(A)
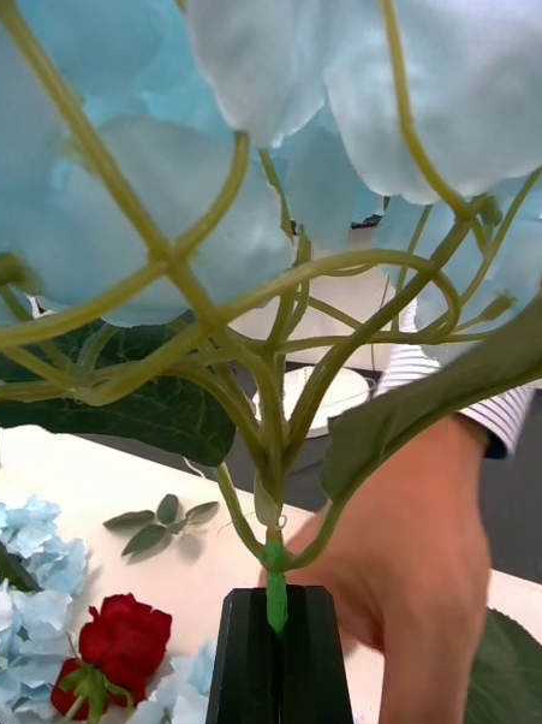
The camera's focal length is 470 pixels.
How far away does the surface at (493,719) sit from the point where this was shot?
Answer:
Somewhere near 32.6 cm.
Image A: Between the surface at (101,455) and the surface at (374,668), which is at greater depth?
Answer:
That's the surface at (101,455).
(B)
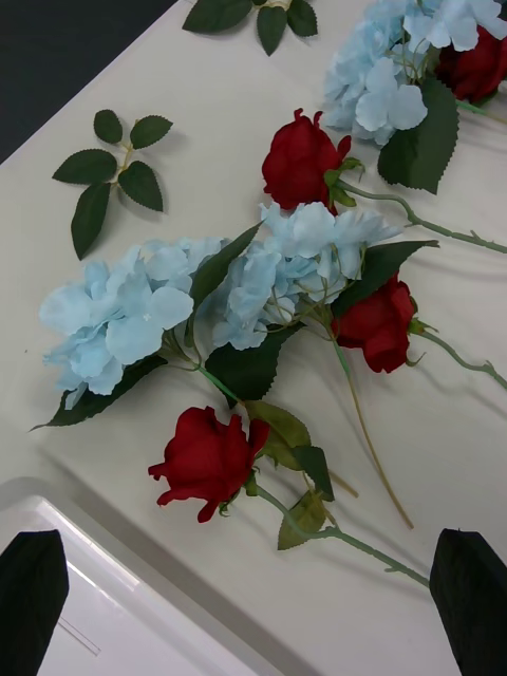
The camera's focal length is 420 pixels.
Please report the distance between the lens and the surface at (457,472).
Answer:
Depth: 36.9 cm.
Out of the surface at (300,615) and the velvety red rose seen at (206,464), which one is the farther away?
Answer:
Farther: the surface at (300,615)
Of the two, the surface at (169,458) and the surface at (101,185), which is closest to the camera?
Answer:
The surface at (169,458) is nearer.
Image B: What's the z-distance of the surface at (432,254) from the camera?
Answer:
40.7 cm from the camera.
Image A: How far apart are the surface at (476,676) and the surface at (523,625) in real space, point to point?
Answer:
That's roughly 7.3 cm.
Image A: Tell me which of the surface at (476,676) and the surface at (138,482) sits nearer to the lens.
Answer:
The surface at (476,676) is in front.
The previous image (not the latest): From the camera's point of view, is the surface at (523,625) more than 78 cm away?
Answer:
no
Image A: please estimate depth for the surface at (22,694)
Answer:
About 36.9 cm from the camera.
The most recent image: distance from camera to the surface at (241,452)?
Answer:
Roughly 29.7 cm.
